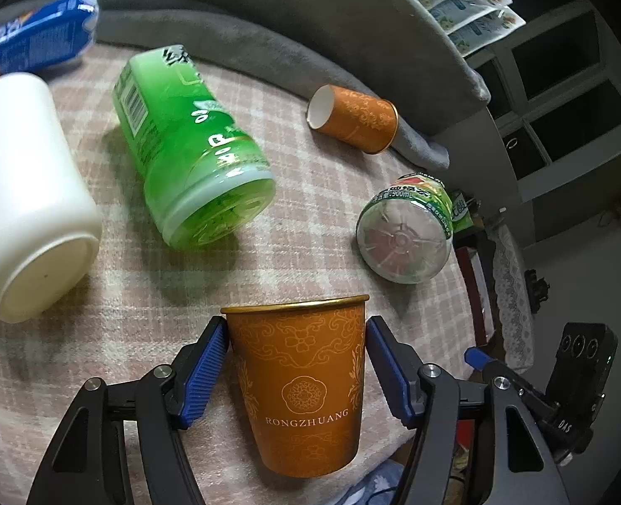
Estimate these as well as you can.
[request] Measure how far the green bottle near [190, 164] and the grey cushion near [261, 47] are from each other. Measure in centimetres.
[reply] 20.8 cm
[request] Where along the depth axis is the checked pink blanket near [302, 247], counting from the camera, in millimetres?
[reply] 196 mm
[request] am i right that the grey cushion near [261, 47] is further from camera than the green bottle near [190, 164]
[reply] Yes
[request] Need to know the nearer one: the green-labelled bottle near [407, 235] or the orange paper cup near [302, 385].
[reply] The orange paper cup
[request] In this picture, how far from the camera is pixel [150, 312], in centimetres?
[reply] 11.3 cm
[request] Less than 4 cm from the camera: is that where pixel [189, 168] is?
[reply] No
